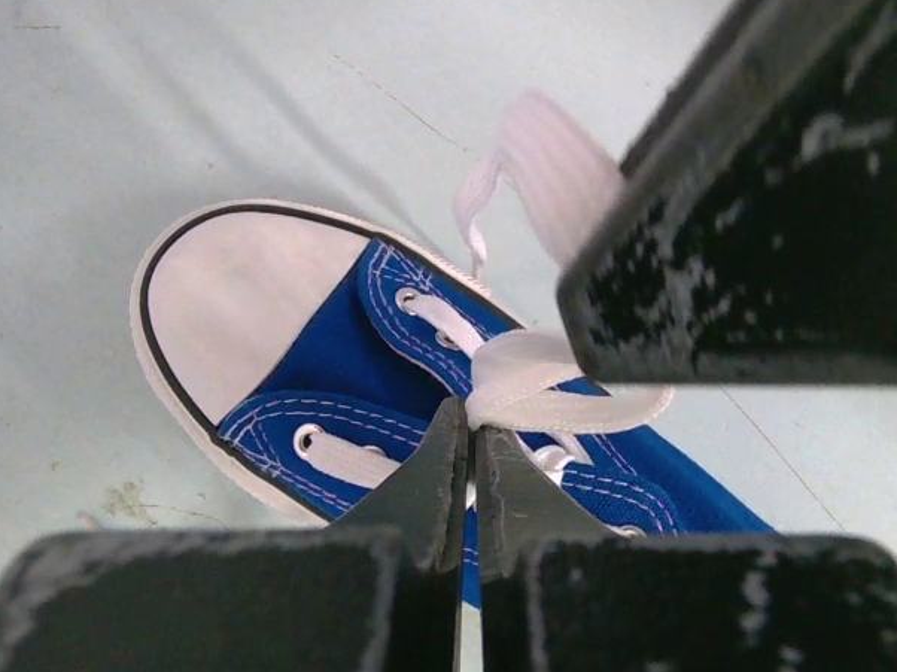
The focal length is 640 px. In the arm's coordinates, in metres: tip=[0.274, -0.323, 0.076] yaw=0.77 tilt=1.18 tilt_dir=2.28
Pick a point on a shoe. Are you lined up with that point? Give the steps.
Shoe: pixel (315, 328)
Where the gripper would land if lowered straight down: (473, 417)
Error right in the picture ≈ -0.041 m
Error up in the picture ≈ 0.028 m
Picture right, in the arm's axes = (cos(yaw), sin(yaw)) = (cos(0.77), sin(0.77)) = (0.718, 0.696)
Picture up, in the arm's axes = (-sin(yaw), cos(yaw)) = (-0.696, 0.718)
Move = error right * picture right + error up * picture up = -0.041 * (0.718, 0.696) + 0.028 * (-0.696, 0.718) = (-0.049, -0.008) m
Target = tip + move = (0.274, -0.323) + (-0.049, -0.008) = (0.225, -0.331) m
Distance to move = sqrt((-0.049)^2 + (-0.008)^2) = 0.050 m
Lined up (within 0.02 m)? 0.050 >= 0.02, so no
